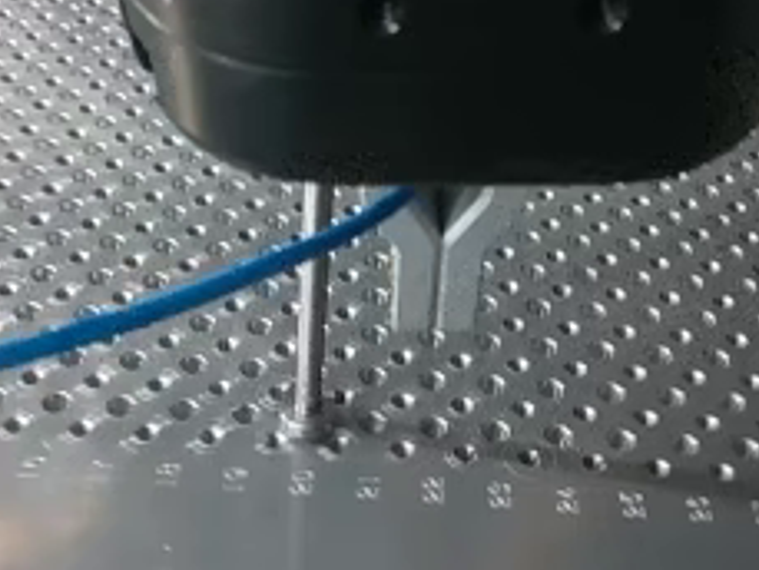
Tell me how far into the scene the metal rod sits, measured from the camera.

262 mm

